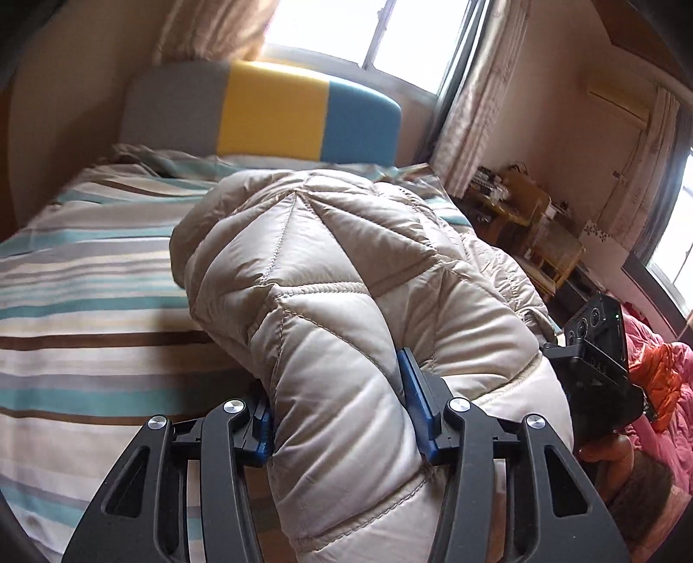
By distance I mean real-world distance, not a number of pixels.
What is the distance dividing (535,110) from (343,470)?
8.109 ft

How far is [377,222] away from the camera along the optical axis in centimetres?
12.6

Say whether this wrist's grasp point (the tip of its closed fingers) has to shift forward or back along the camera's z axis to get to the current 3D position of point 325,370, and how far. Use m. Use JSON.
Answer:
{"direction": "back", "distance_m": 0.050}

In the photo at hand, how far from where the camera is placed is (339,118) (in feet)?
2.824

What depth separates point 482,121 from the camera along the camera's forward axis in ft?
3.580

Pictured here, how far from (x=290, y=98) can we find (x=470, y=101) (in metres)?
0.943

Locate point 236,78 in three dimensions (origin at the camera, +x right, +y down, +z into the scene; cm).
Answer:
(-36.3, -69.1, 61.7)

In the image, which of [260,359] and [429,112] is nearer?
[260,359]

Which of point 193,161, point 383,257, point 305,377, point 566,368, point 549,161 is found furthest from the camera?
point 549,161

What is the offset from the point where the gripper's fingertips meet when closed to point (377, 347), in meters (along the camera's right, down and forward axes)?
(0.011, -0.014, -0.037)

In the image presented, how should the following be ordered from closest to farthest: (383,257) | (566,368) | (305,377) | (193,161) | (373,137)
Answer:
(305,377), (383,257), (566,368), (193,161), (373,137)

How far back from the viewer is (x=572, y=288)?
64.63 inches

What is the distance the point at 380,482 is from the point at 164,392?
194mm

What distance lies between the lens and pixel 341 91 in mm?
812

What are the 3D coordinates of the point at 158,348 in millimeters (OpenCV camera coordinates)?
(-175, 56, 198)

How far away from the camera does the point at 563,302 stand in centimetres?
172.6

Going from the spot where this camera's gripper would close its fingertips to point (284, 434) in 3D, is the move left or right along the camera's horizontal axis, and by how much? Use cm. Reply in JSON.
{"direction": "left", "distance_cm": 1.9}

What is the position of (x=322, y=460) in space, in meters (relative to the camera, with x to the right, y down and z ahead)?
(-0.007, 0.050, 0.067)

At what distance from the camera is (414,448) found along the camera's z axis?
74mm

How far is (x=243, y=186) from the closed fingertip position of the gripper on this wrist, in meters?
0.114

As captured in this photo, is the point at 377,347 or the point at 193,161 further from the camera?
the point at 193,161

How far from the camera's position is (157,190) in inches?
19.30

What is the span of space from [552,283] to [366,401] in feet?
5.664

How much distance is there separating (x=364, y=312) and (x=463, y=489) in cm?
6.9

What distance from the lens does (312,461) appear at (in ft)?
0.219

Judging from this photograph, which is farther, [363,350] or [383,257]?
[383,257]

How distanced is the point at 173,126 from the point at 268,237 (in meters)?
0.860
